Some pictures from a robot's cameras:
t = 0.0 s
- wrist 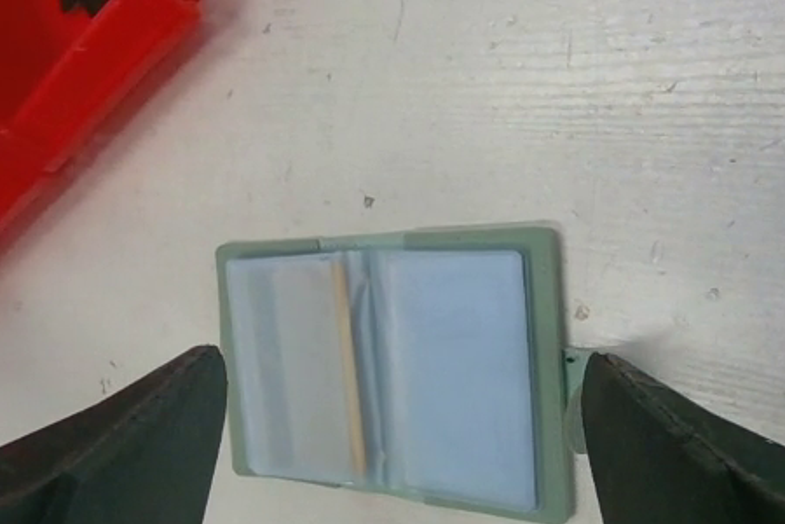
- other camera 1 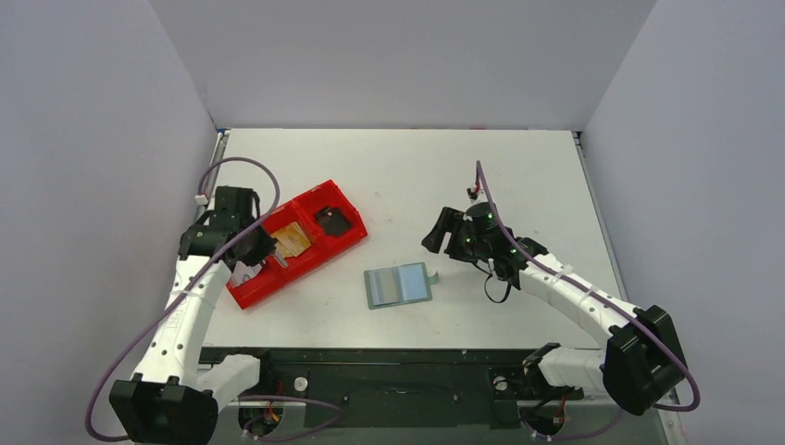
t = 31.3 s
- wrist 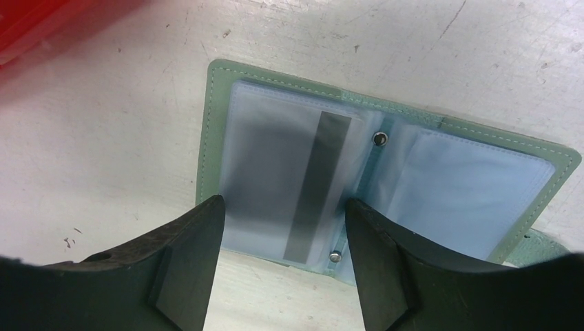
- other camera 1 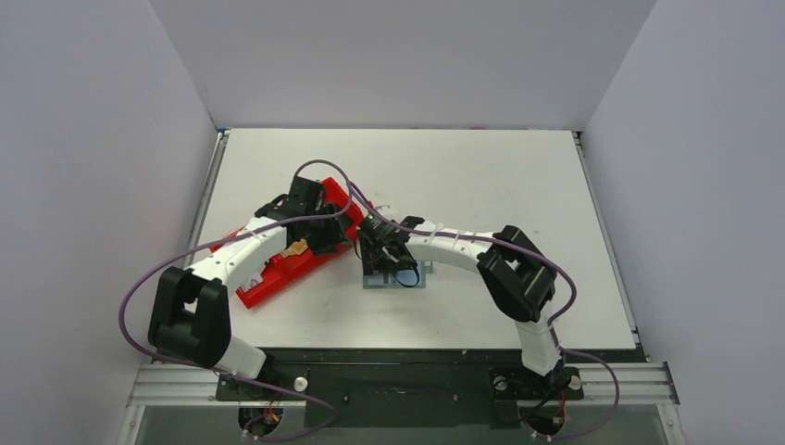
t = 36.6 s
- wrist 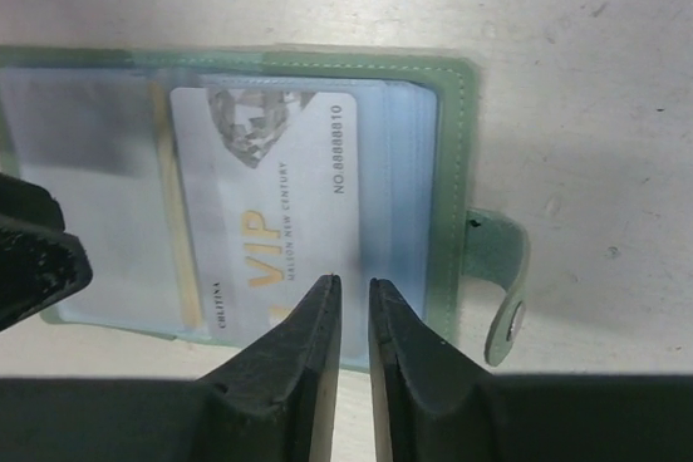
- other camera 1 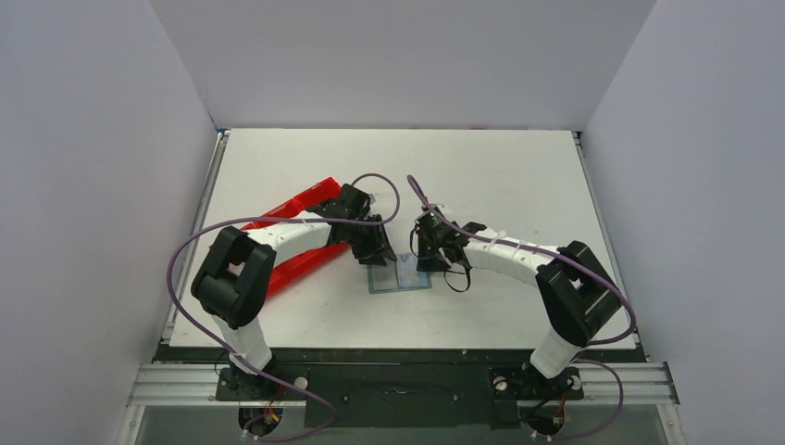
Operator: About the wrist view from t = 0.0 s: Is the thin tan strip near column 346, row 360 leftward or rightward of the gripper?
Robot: left
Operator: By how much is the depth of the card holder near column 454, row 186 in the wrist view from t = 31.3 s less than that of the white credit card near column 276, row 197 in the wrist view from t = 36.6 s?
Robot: 2.7 cm
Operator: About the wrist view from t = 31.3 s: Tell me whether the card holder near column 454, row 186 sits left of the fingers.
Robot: no
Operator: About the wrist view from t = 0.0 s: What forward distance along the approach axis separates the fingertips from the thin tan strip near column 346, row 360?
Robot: ~8.8 cm
